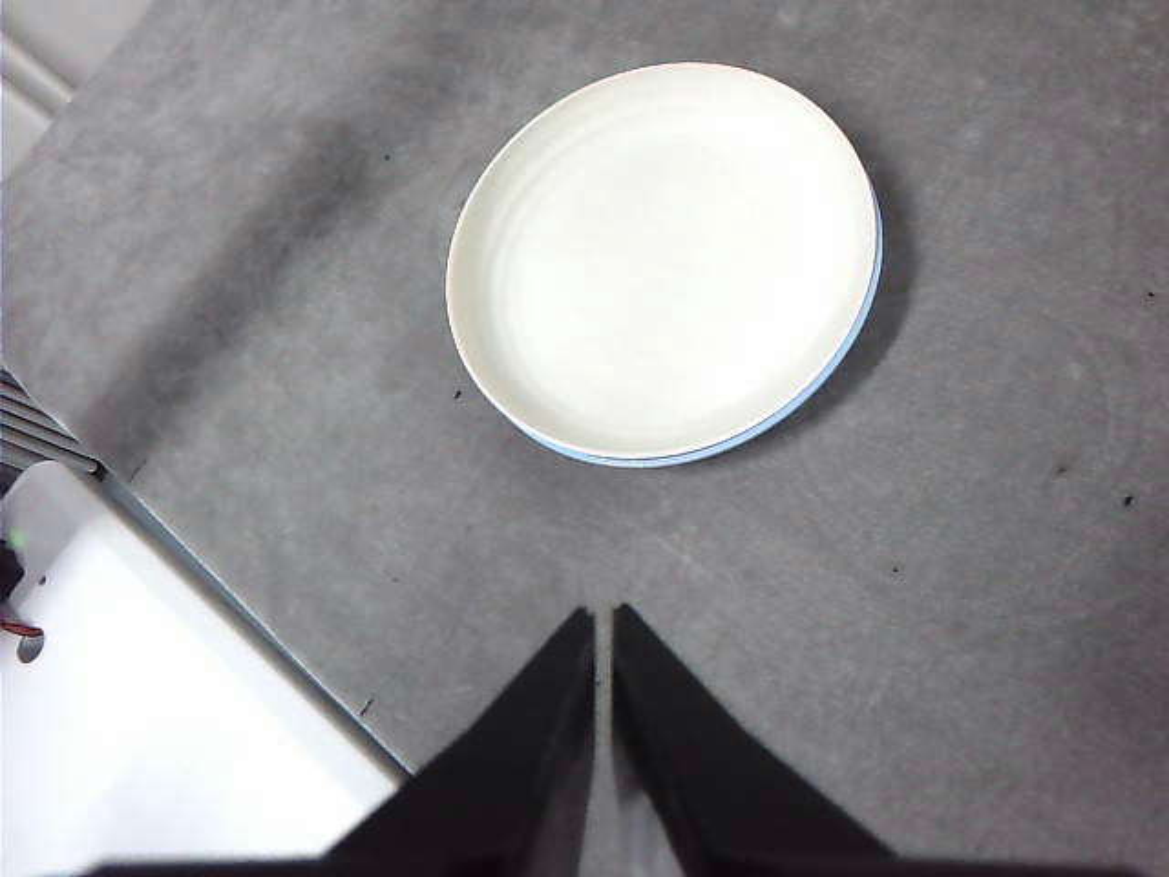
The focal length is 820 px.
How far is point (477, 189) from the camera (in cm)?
43.2
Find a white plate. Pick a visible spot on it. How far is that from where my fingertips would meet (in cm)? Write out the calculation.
Where the fingertips would meet: at (605, 633), depth ≈ 12.3 cm
White plate: at (663, 265), depth ≈ 40.6 cm
Forward = object depth - fingertip depth = 40.6 - 12.3 = 28.3 cm
Right of the fingertips ≈ 3.1 cm
Down from the fingertips ≈ -11.4 cm
Total distance = √(forward² + right² + down²) = √(28.3² + 3.1² + (-11.4)²) = 30.7 cm
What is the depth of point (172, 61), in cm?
63.2
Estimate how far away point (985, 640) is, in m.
0.31
